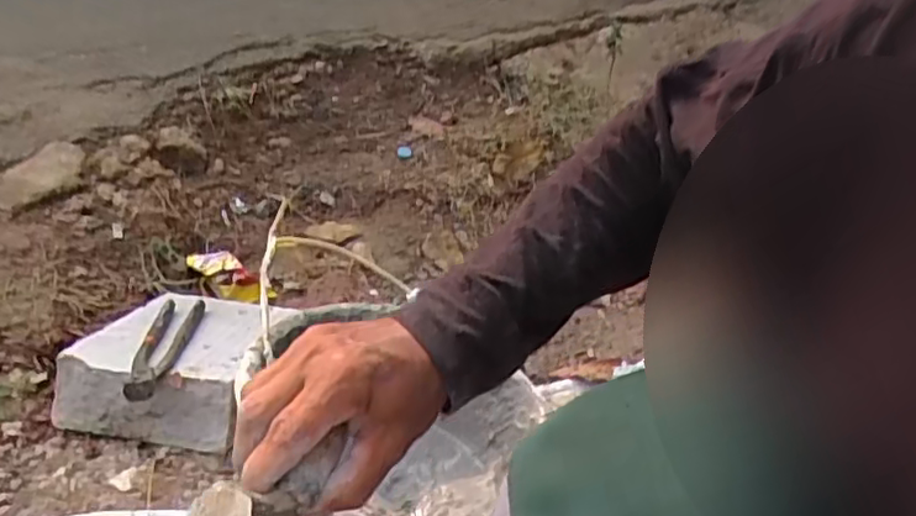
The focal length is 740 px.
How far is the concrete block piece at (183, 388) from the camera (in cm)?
83.7
